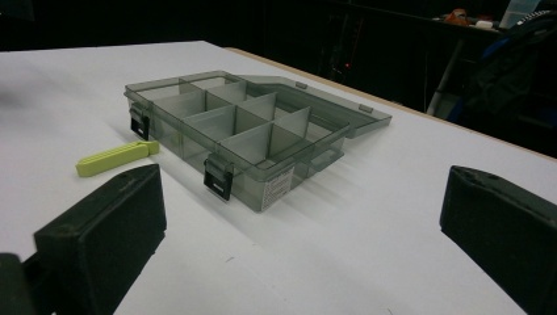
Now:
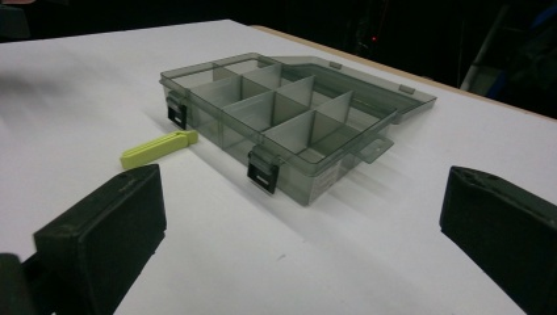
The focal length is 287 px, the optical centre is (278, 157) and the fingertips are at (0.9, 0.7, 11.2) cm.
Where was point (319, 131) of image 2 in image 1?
[278, 144]
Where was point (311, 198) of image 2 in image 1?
[264, 205]
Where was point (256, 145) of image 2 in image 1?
[212, 153]
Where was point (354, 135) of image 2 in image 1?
[306, 146]
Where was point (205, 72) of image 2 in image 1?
[171, 87]
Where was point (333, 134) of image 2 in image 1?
[291, 147]
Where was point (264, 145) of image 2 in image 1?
[220, 153]
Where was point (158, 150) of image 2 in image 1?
[118, 159]
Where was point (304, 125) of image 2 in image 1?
[261, 137]
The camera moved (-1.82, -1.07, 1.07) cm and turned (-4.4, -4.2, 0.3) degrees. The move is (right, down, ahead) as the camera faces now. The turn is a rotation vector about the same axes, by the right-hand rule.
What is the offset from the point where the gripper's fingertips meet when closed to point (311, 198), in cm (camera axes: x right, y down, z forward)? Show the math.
Same point in image 1: (264, 205)
Lens distortion: small
Without the rotation = (264, 205) rotated by (4.4, 4.2, -0.3) degrees = (285, 183)
Parallax in x = 285 - 311 = -26 px
Pixels from centre = 285 - 278 = 7 px
Depth = (focal length * move right - pixels from centre * move ahead) / parallax = (287 * (-1.82) - 7 * 1.07) / (-26) = (-522.34 - 7.49) / (-26) = -529.83 / (-26) = 20.4 cm
Right of the camera = (x - centre x) * depth / focal length = (311 - 278) * 20.4 / 287 = 2.3 cm
Down from the camera = (y - centre y) * depth / focal length = (198 - 157) * 20.4 / 287 = 2.9 cm
From the fingertips = (right, down, depth) - fingertips = (2.3, 2.9, 20.4) - (0.9, 0.7, 11.2) = (1.4, 2.2, 9.2) cm
Between the fingers? no
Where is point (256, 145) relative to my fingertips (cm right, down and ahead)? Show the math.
Same point in image 1: (212, 153)
Lens distortion: small
Without the rotation = (212, 153) rotated by (4.4, 4.2, -0.3) degrees = (234, 131)
Parallax in x = 234 - 256 = -22 px
Pixels from centre = 234 - 278 = -44 px
Depth = (focal length * move right - pixels from centre * move ahead) / parallax = (287 * (-1.82) - (-44) * 1.07) / (-22) = (-522.34 - (-47.08)) / (-22) = -475.26 / (-22) = 21.6 cm
Right of the camera = (x - centre x) * depth / focal length = (256 - 278) * 21.6 / 287 = -1.7 cm
Down from the camera = (y - centre y) * depth / focal length = (145 - 157) * 21.6 / 287 = -0.9 cm
From the fingertips = (right, down, depth) - fingertips = (-1.7, -0.9, 21.6) - (0.9, 0.7, 11.2) = (-2.6, -1.6, 10.4) cm
Between the fingers? no
